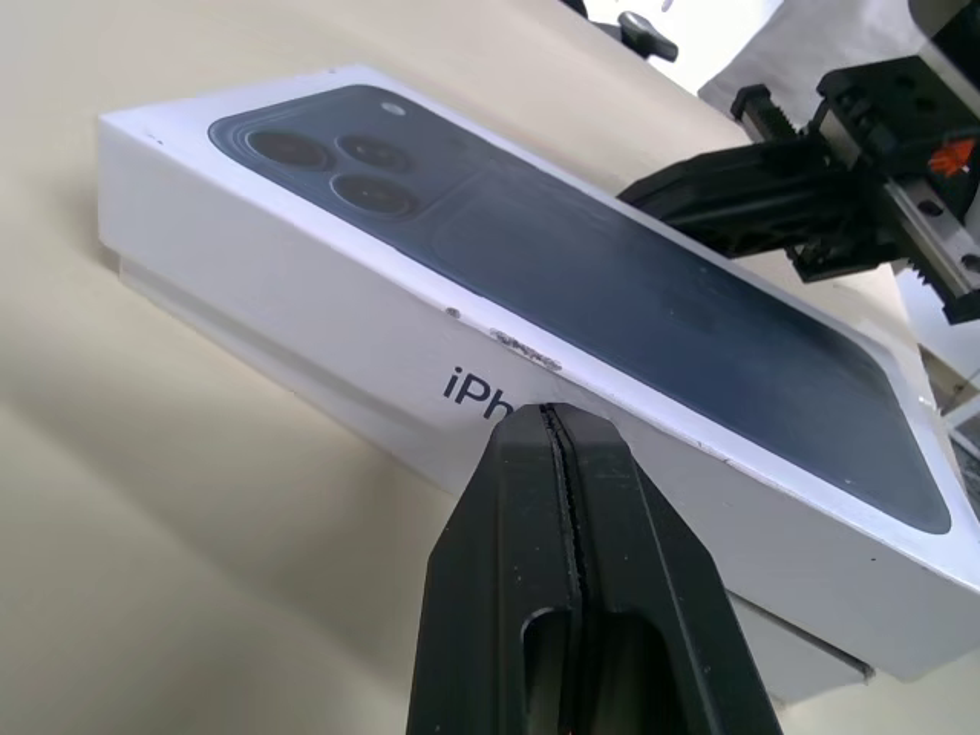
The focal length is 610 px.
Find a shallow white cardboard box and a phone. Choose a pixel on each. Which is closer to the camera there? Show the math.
Shallow white cardboard box: pixel (308, 297), depth ≈ 10.5 cm
Phone: pixel (464, 207), depth ≈ 12.8 cm
Compare the depths: 10.5 < 12.8
Closer to the camera: shallow white cardboard box
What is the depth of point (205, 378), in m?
0.124
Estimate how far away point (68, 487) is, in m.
0.098
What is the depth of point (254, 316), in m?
0.111
